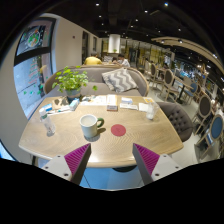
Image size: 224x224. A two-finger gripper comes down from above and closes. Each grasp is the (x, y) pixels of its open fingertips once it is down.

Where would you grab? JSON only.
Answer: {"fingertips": [[39, 116], [48, 113]]}

